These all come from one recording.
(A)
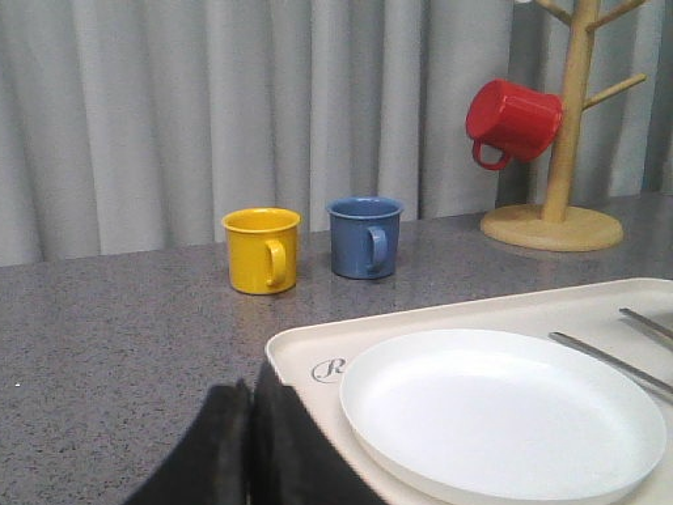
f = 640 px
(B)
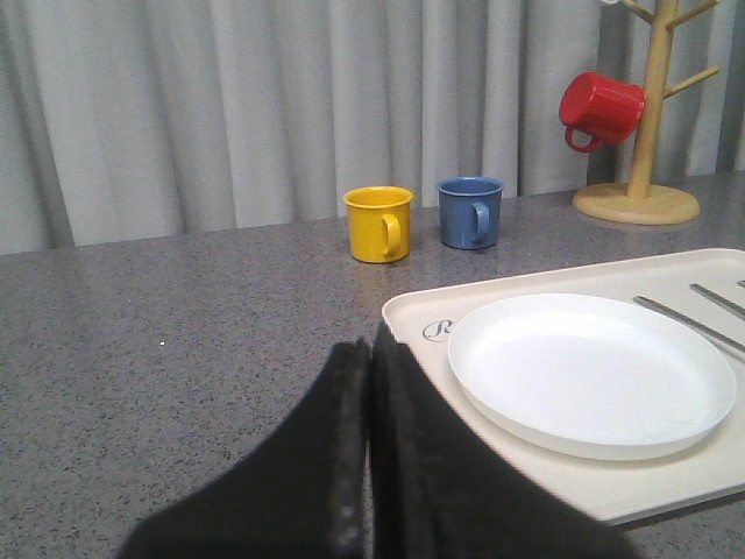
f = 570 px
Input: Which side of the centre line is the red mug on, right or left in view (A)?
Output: right
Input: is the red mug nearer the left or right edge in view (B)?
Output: right
